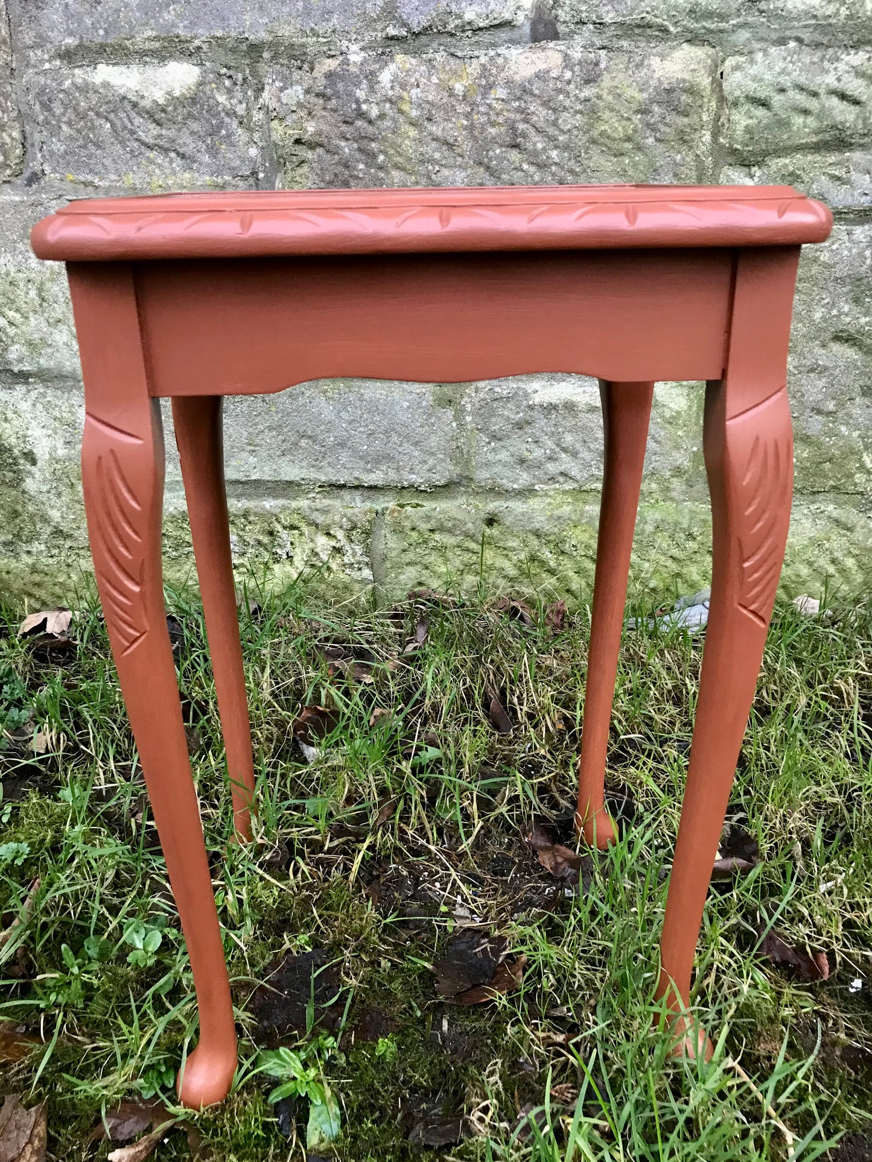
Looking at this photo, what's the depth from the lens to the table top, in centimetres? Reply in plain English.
50.7 centimeters or so.

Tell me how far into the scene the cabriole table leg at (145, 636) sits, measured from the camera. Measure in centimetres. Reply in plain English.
It's about 58.7 centimeters away.

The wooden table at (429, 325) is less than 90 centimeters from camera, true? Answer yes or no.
Yes

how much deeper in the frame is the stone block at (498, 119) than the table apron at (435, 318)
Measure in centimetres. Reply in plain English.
Roughly 46.1 centimeters.

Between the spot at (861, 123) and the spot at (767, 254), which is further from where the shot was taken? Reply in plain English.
The spot at (861, 123), I'd say.

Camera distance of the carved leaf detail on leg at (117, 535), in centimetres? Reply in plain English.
Depth: 56.1 centimeters.

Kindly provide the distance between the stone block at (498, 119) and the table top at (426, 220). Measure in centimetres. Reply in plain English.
55.7 centimeters

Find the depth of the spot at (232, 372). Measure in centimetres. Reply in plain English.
54.5 centimeters from the camera.

